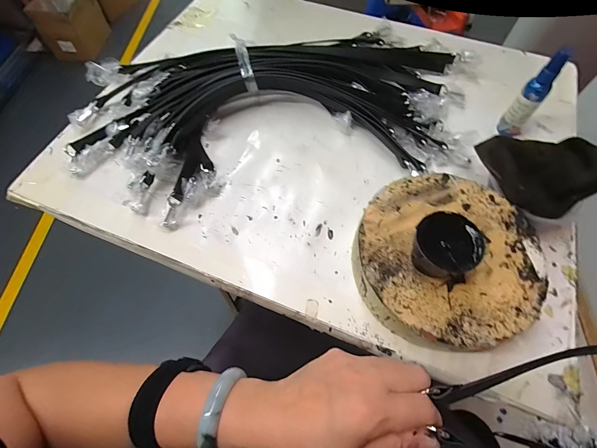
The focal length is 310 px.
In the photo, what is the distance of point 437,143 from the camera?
45.8cm

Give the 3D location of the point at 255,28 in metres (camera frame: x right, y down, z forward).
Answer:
(-0.082, -0.375, 0.603)

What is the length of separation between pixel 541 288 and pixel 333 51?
46.8 cm

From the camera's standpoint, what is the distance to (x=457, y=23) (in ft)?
4.892

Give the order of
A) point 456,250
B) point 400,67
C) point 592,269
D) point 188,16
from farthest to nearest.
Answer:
point 592,269, point 188,16, point 400,67, point 456,250

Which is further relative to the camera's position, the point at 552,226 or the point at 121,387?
the point at 552,226

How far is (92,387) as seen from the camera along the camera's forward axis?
0.245m

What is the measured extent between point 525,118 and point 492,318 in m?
0.316

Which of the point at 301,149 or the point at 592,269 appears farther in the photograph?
the point at 592,269

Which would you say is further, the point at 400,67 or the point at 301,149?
the point at 400,67

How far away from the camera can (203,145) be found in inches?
18.73

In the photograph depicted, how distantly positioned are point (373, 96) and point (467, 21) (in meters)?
1.377

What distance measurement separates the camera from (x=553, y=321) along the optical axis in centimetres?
36.4

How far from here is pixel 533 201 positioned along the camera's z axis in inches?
14.64

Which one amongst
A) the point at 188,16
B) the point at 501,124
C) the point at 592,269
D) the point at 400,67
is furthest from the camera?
the point at 592,269

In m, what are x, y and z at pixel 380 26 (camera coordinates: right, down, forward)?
(0.152, -0.365, 0.581)

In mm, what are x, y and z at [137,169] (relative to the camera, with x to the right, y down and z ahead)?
(-228, -77, 444)

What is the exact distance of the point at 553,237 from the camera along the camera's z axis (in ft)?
1.349

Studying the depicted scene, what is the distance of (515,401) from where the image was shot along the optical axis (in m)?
0.324

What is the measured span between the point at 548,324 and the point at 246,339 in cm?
39.5

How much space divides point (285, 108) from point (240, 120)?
7.6cm

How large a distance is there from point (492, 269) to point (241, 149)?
363mm

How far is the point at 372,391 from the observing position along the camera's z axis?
210 millimetres
